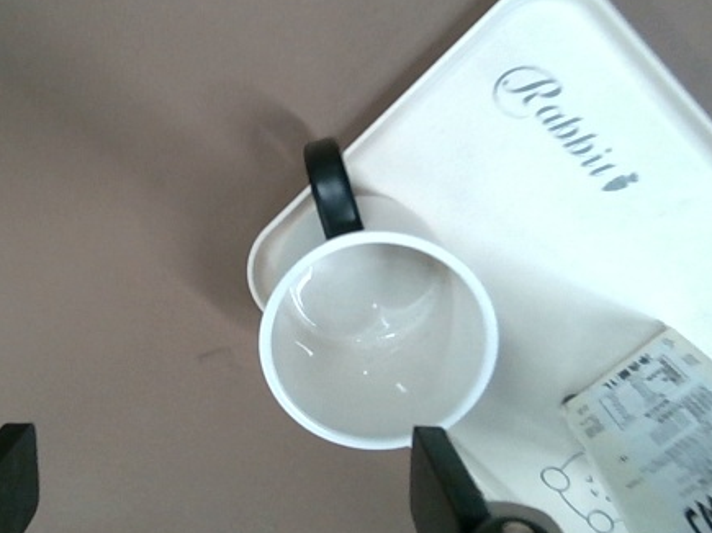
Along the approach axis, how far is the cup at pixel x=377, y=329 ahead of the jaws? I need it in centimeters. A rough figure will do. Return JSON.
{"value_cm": 18}
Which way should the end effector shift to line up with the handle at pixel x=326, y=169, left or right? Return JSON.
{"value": "right"}
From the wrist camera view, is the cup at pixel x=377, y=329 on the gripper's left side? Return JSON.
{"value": false}
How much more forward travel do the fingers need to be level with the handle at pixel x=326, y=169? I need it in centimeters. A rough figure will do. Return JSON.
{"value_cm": 9}
